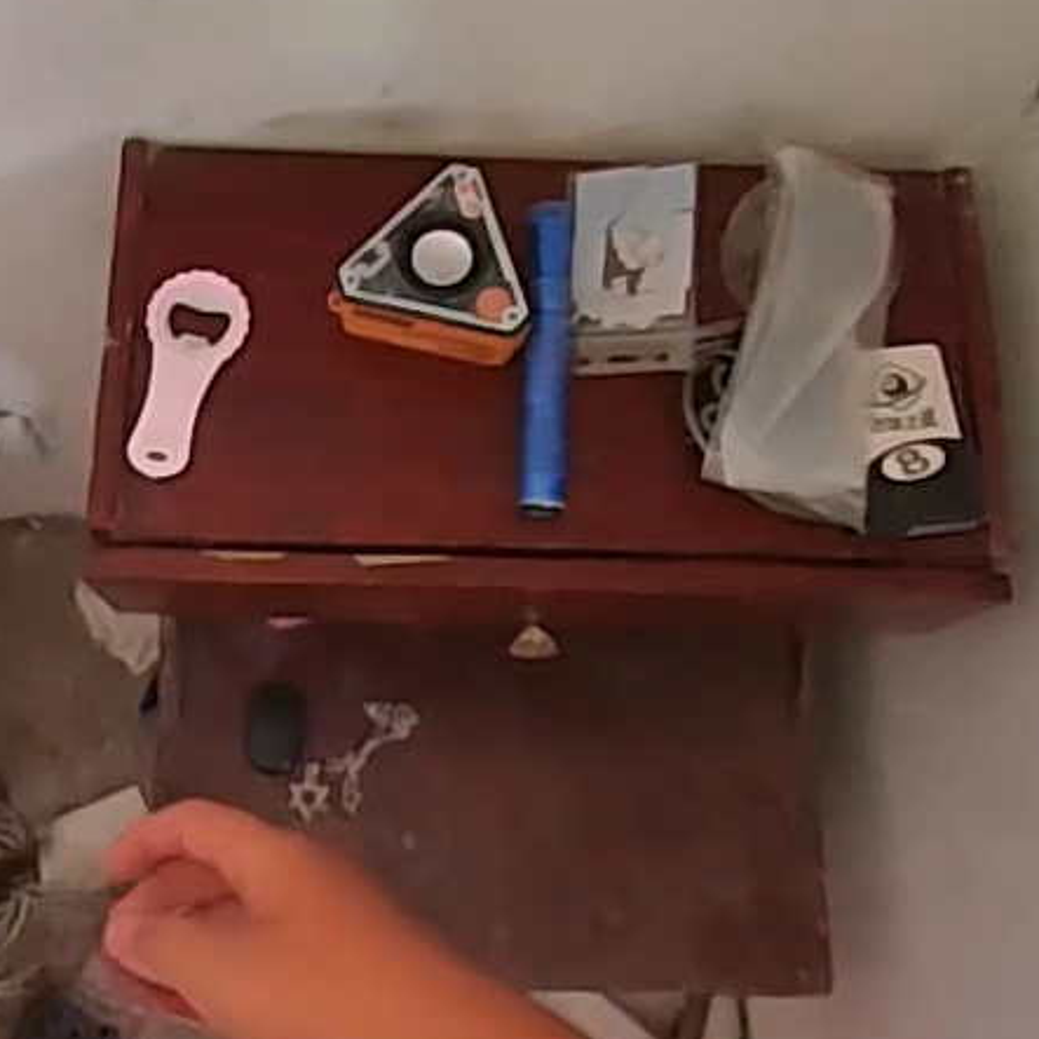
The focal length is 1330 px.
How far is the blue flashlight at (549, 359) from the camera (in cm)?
62.1
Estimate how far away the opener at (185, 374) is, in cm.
62.3
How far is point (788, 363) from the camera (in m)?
0.593
